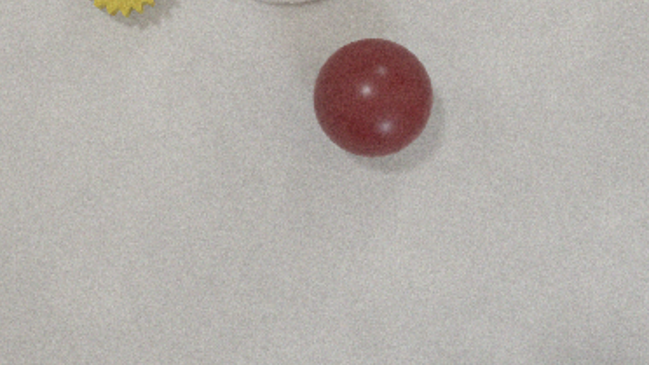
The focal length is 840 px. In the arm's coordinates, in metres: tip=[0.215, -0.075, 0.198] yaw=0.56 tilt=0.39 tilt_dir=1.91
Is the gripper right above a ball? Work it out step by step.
Ball: at (372, 98)
Spot straight below the gripper: (207, 183)
Gap right in the picture ≈ 0.056 m
Gap up in the picture ≈ 0.035 m
Picture right, in the arm's axes = (cos(yaw), sin(yaw)) = (cos(0.56), sin(0.56)) = (0.847, 0.531)
Picture up, in the arm's axes = (-sin(yaw), cos(yaw)) = (-0.531, 0.847)
Move = gap right × picture right + gap up × picture up = 0.056 × (0.847, 0.531) + 0.035 × (-0.531, 0.847) = (0.029, 0.059) m
Target = tip + move = (0.215, -0.075) + (0.029, 0.059) = (0.244, -0.016) m
Distance to move = √(0.029² + 0.059²) = 0.066 m
Lined up (within 0.02 m)? 0.066 ≥ 0.02, so no
